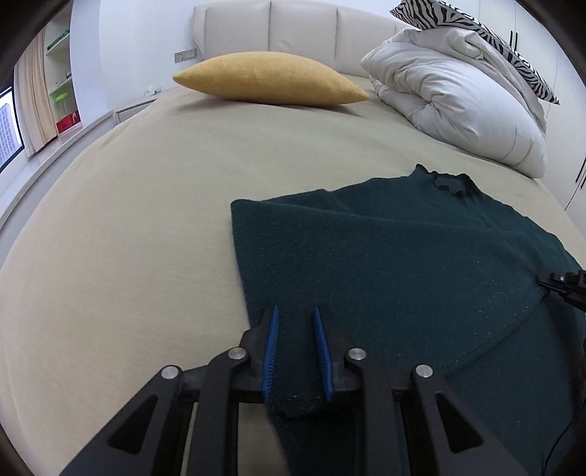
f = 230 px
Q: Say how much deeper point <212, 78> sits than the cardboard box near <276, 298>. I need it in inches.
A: Cardboard box not found.
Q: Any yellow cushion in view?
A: Yep.
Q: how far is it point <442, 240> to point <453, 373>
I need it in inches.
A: 4.5 inches.
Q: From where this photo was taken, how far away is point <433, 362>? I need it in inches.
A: 4.1 inches.
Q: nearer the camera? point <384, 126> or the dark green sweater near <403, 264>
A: The dark green sweater near <403, 264>.
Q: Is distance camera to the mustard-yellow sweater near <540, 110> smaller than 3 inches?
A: Not visible.
